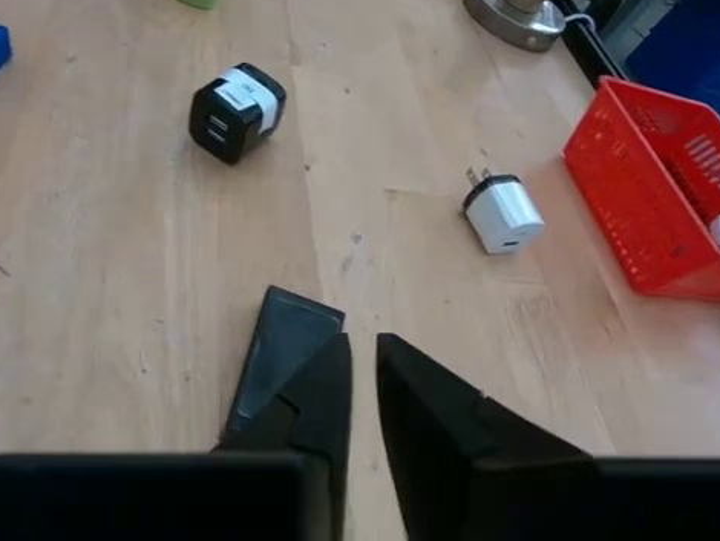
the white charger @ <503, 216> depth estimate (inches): 10
